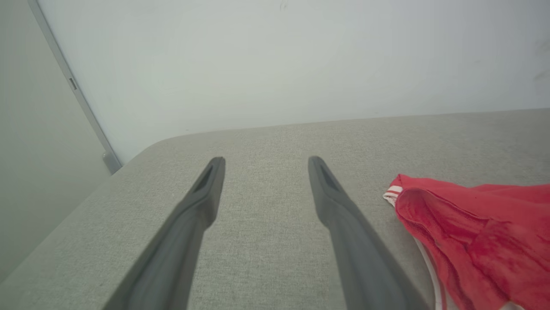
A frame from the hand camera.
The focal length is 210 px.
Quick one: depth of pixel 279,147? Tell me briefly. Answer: Looks like 40.3 cm.
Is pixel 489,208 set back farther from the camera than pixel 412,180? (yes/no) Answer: no
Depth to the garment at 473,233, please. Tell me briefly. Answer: Around 16.8 cm.
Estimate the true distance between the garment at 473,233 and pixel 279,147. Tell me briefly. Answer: I get 29.2 cm.
